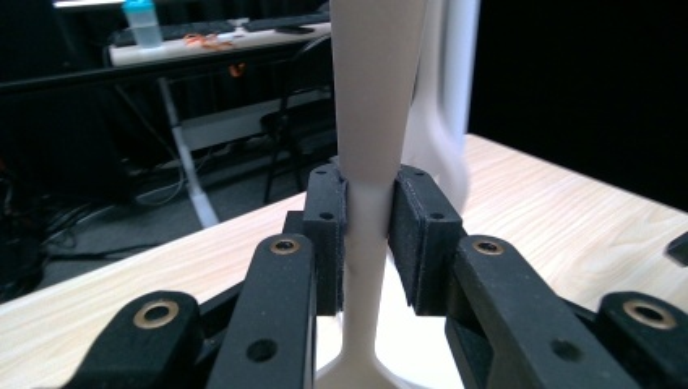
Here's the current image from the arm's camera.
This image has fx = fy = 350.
Which is closer: the bottle at (x=145, y=23), point (x=164, y=149)? -> The bottle at (x=145, y=23), by the look of it.
Range to point (x=399, y=183) in cm? -> Around 9.7 cm.
What's the distance from my viewpoint to point (x=542, y=164) in cm? -> Around 60.7 cm.
